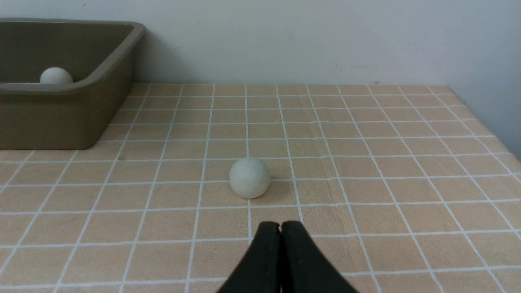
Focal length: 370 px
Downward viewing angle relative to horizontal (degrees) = 33 deg
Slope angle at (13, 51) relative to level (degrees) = 90 deg
